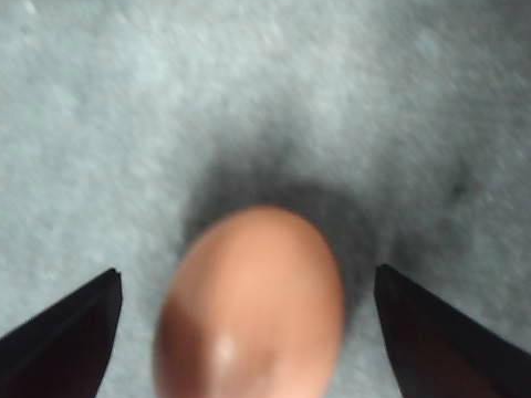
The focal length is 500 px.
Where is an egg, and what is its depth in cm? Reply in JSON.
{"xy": [252, 318], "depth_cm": 10.7}
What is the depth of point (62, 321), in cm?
9.4
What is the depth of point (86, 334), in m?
0.100
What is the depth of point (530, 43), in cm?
13.3
